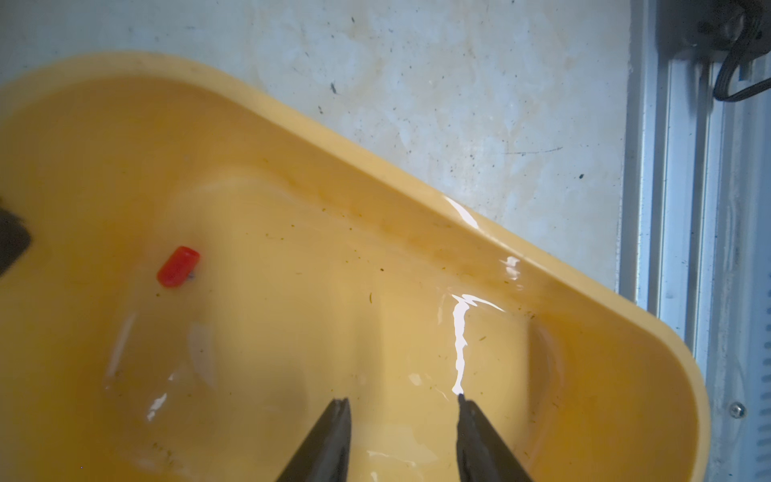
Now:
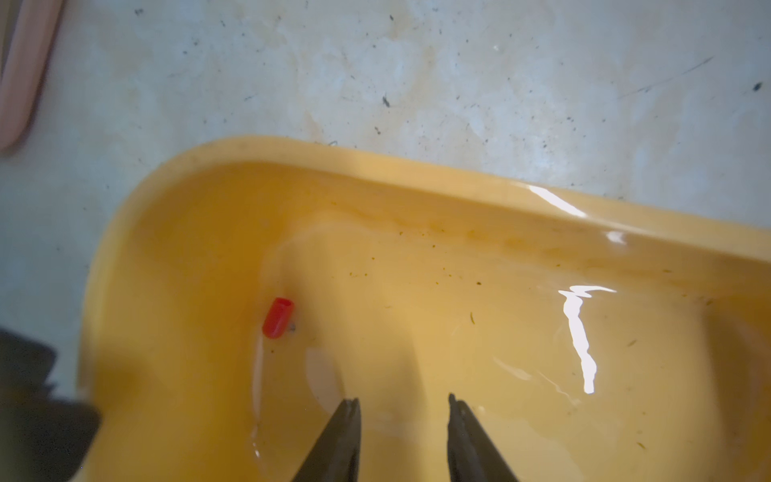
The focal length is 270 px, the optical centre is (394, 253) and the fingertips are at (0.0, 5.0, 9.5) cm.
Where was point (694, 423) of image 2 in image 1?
[511, 403]
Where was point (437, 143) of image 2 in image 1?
[370, 139]
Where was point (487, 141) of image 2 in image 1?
[410, 152]
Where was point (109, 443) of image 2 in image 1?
out of view
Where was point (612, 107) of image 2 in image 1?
[500, 159]
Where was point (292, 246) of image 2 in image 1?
[212, 191]
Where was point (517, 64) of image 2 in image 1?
[443, 101]
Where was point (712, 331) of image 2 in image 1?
[530, 338]
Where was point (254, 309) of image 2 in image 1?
[148, 242]
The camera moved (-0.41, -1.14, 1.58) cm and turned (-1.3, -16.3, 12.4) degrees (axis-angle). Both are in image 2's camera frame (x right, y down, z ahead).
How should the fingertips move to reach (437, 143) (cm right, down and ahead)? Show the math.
Match in image 1: (370, 139)
Lens distortion: small, but non-square pixels can throw off triangulation
Depth ≈ 11.7 cm
Right of the camera ≈ 1.9 cm
Down from the camera ≈ -4.5 cm
From the fingertips = (right, down, depth) − fingertips = (1.9, -4.5, 11.7) − (0.0, 5.0, 9.5) = (1.9, -9.5, 2.2) cm
If I closed now, would that point be between the fingertips? no
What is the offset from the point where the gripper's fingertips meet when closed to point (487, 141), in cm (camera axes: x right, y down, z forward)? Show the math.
Match in image 1: (410, 152)
Lens distortion: small
Corrected for the turn = (410, 152) rotated by (1.3, 16.3, -12.4) degrees = (466, 130)
Disparity in x = 466 − 487 = -21 px
Pixels from centre = 466 − 394 = 72 px
Depth = (focal length × move right − pixels from centre × move ahead) ÷ disparity = (270 × (-0.41) − 72 × 1.58) ÷ (-21) = (-110.7 − 113.76) ÷ (-21) = -224.46 ÷ (-21) = 10.7 cm
Right of the camera ≈ 3.7 cm
Down from the camera ≈ -4.2 cm
From the fingertips = (right, down, depth) − fingertips = (3.7, -4.2, 10.7) − (0.0, 5.0, 9.5) = (3.7, -9.2, 1.2) cm
If I closed now, would that point be between the fingertips? no
